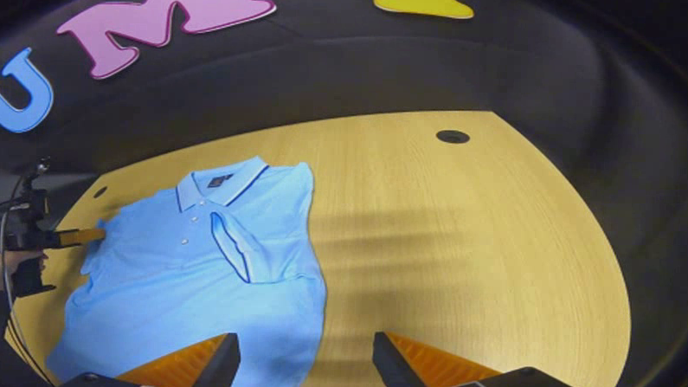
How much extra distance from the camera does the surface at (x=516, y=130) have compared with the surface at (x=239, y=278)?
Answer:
23.2 cm farther.
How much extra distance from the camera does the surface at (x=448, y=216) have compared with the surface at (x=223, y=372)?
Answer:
24.6 cm farther.
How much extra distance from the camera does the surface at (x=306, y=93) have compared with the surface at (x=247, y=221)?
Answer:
19.2 cm farther.
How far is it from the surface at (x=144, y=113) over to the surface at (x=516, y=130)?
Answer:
They're about 83.3 cm apart.
